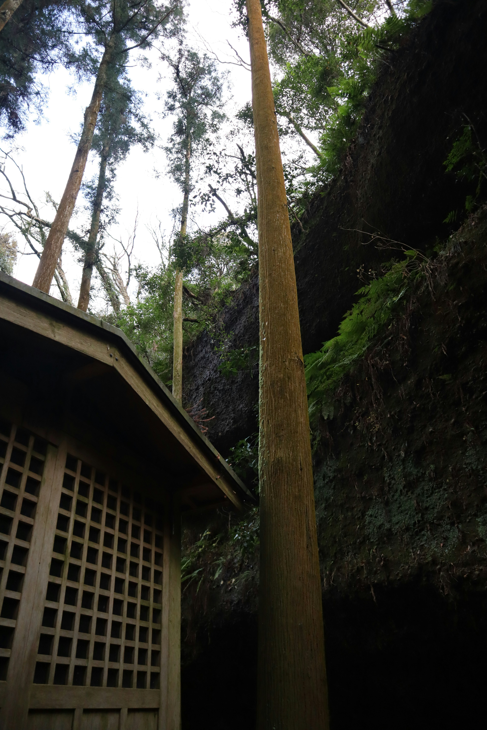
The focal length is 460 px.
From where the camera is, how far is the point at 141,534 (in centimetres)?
485

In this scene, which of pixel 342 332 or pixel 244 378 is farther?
pixel 244 378

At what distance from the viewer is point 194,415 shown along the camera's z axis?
10523 millimetres

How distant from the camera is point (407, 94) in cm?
685

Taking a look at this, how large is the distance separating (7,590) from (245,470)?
15.7 ft

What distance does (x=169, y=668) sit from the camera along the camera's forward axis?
15.1 feet

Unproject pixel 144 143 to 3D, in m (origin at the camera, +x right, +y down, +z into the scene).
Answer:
(-3.87, -8.64, 17.97)

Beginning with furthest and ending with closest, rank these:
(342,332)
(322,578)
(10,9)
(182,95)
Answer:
1. (182,95)
2. (10,9)
3. (342,332)
4. (322,578)

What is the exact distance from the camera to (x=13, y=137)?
13492mm

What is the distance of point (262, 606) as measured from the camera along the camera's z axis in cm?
332

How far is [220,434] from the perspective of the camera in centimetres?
966

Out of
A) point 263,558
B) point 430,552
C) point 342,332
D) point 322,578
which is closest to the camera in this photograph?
point 263,558

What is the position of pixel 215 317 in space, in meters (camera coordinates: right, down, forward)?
(-0.73, -1.26, 12.12)

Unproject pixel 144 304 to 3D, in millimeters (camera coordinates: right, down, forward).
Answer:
(-3352, -2035, 15594)

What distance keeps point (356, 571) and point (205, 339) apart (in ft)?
28.0

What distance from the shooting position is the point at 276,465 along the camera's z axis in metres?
3.88

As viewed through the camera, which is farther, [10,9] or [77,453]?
[10,9]

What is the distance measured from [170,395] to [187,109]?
16.4 m

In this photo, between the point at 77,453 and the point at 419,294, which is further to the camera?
the point at 419,294

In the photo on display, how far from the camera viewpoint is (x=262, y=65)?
6883 millimetres

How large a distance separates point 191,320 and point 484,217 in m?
9.70

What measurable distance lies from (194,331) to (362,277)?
7.33m

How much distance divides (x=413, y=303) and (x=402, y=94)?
3.70 metres
